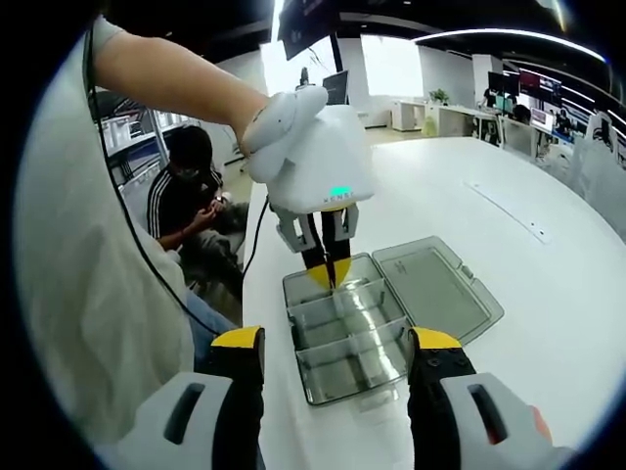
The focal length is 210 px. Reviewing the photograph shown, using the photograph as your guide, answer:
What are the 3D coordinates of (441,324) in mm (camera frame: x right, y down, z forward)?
(133, 101, 202)

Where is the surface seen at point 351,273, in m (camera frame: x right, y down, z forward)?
(0.032, 0.048, 0.281)

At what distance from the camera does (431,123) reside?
319.8cm

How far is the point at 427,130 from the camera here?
337.9 centimetres

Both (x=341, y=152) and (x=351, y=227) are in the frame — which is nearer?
(x=341, y=152)

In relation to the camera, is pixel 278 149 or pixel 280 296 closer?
pixel 278 149

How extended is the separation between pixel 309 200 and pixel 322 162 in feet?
0.071

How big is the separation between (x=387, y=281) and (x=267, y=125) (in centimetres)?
20.5

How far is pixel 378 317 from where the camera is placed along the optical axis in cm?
24.0

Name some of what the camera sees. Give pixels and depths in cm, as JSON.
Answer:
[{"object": "box", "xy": [358, 328], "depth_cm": 23.3}]

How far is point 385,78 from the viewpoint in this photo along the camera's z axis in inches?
137.84

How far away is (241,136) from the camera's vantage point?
0.151 metres

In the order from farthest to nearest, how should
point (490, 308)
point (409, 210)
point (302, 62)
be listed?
point (302, 62) > point (409, 210) > point (490, 308)

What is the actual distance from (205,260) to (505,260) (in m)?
1.066

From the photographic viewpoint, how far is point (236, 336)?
0.087 m

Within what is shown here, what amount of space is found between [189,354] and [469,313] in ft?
1.155

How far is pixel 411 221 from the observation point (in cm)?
37.7

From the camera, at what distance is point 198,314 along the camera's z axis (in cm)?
29.0
